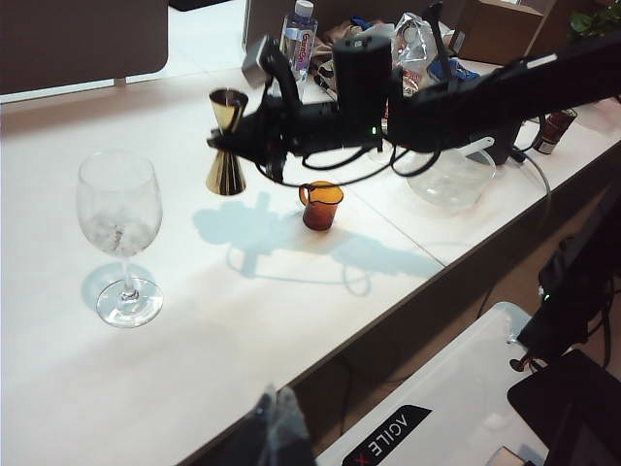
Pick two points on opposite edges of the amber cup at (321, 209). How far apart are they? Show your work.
Real size ≈ 7.8 cm
Endpoints: (321, 181), (321, 229)
Apparent size = 229 - 181 = 48 px
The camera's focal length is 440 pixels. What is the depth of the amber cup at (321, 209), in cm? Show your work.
Depth = focal length * real size / apparent size = 440 * 7.8 / 48 = 71.5 cm
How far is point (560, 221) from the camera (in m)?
2.198
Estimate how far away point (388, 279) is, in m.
0.674
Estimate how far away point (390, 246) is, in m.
0.729
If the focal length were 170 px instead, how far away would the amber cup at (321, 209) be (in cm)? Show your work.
Depth = focal length * real size / apparent size = 170 * 7.8 / 48 = 27.6 cm
